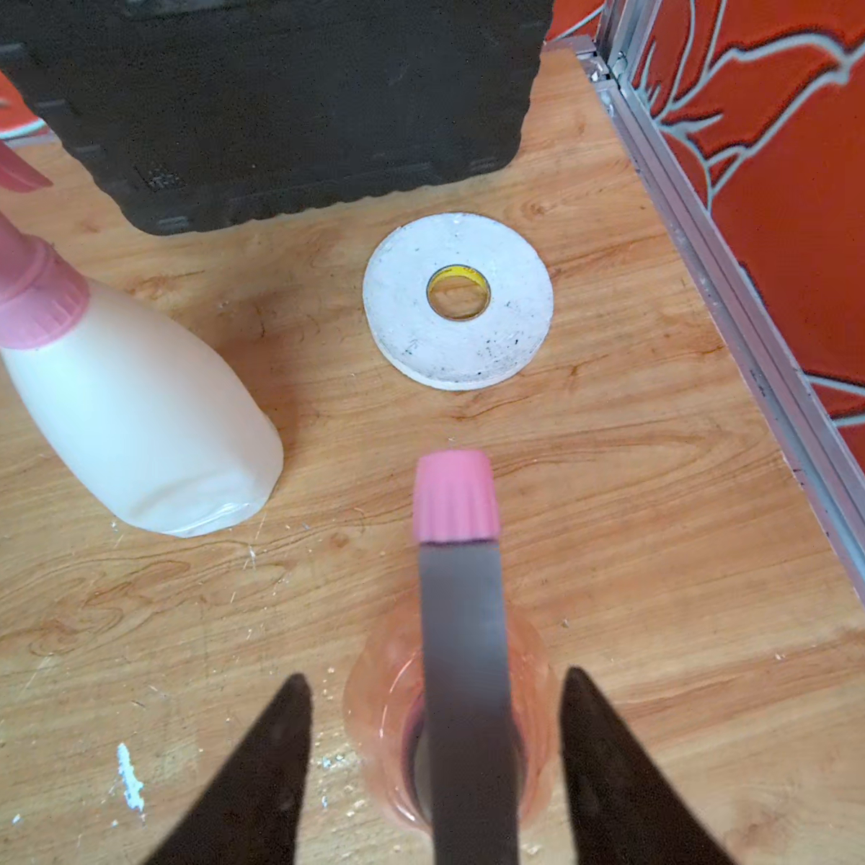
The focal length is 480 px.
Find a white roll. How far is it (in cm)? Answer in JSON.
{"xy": [455, 355], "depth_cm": 29.6}
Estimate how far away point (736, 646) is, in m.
0.249
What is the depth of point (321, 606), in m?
0.254
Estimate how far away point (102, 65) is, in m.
0.218
